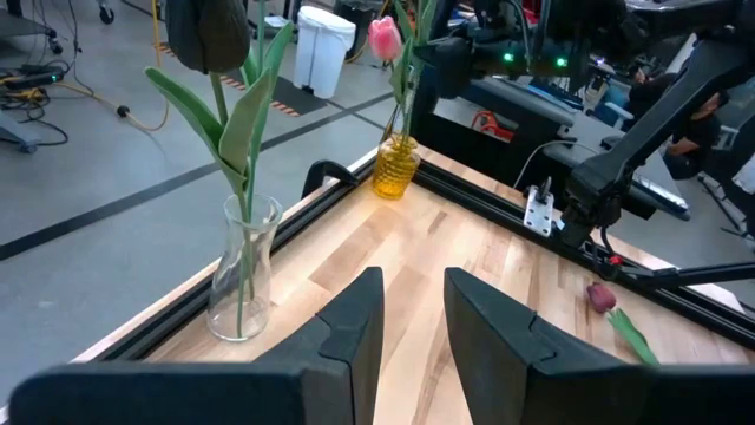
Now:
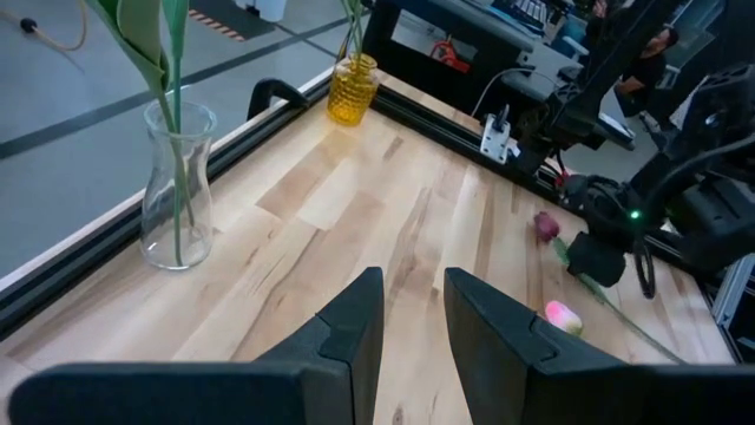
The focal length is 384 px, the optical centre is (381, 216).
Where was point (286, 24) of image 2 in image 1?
[336, 100]
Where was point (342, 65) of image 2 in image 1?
[387, 145]
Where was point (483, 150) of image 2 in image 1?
[526, 223]
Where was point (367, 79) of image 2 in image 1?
[410, 158]
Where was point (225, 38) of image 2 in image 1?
[282, 114]
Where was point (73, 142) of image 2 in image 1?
[146, 209]
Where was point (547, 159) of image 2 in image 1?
[594, 232]
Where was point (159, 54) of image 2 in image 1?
[245, 167]
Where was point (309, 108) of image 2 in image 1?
[358, 185]
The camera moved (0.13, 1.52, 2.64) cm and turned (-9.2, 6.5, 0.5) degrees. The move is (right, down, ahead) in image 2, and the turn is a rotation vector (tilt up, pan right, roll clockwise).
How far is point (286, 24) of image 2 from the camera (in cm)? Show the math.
Match in image 1: (336, 100)
Lens distortion: small
Corrected for the turn = (336, 100) rotated by (9.2, -6.5, -0.5) degrees = (285, 26)
Parallax in y = 26 - 24 = 2 px, too small to triangulate
Estimated depth ≈ 305.3 cm
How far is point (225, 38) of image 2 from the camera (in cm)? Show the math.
Match in image 1: (282, 114)
Lens distortion: small
Corrected for the turn = (282, 114) rotated by (9.2, -6.5, -0.5) degrees = (225, 40)
Parallax in y = 40 - 38 = 2 px, too small to triangulate
Estimated depth ≈ 253.1 cm
